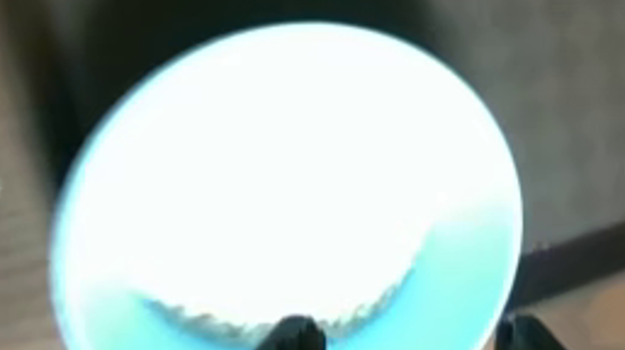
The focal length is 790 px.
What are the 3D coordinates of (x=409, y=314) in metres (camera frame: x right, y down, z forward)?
(0.031, 0.043, 0.253)

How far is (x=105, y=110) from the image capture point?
234mm

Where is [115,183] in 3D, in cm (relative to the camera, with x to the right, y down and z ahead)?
(-5.1, 0.1, 21.8)

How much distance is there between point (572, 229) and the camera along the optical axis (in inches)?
10.93

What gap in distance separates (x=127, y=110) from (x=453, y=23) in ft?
0.352

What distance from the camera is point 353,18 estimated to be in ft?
0.786

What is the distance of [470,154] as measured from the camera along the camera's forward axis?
0.229m

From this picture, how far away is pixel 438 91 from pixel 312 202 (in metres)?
0.062

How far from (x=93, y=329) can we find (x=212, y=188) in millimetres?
52

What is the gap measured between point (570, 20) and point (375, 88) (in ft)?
0.239

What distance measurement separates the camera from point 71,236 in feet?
0.657

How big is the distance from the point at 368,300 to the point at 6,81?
12.8cm

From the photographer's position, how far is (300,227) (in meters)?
0.253

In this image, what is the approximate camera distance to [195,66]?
19.9cm

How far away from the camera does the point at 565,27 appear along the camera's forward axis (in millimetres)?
254

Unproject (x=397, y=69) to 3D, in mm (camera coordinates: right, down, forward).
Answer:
(23, -28, 207)

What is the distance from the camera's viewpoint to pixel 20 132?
0.759 ft
